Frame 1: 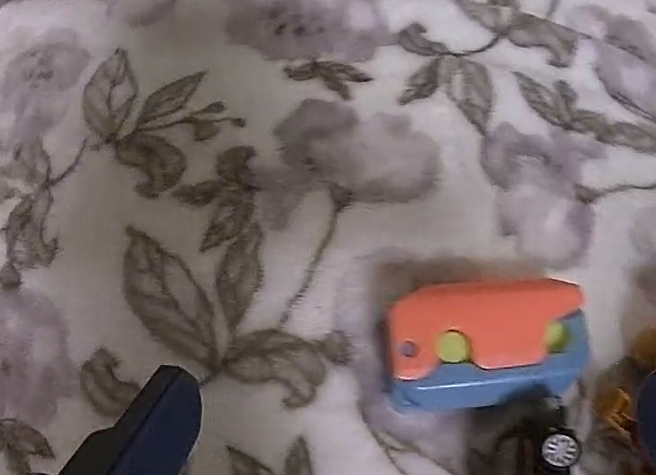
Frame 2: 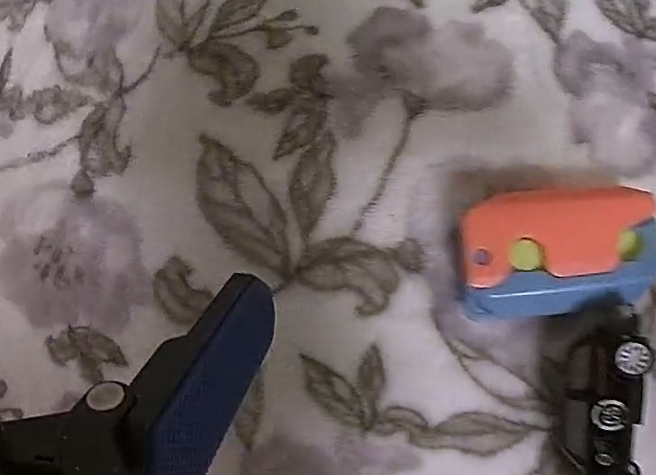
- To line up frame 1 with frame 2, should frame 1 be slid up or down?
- Up
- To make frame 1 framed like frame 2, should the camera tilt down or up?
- Down
